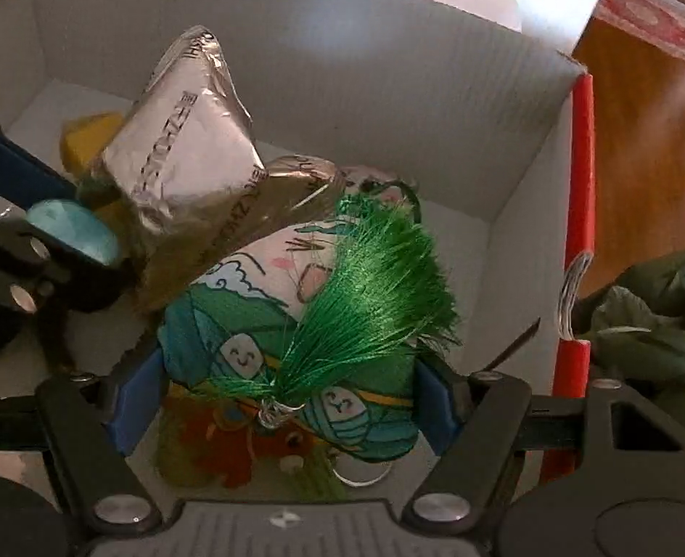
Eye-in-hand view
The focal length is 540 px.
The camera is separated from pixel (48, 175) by 16.7 centimetres.
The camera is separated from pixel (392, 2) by 19.6 centimetres.
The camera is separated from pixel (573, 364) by 12.8 centimetres.
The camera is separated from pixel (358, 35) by 21.3 centimetres.
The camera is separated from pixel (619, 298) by 62.3 centimetres.
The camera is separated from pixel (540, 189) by 20.6 centimetres.
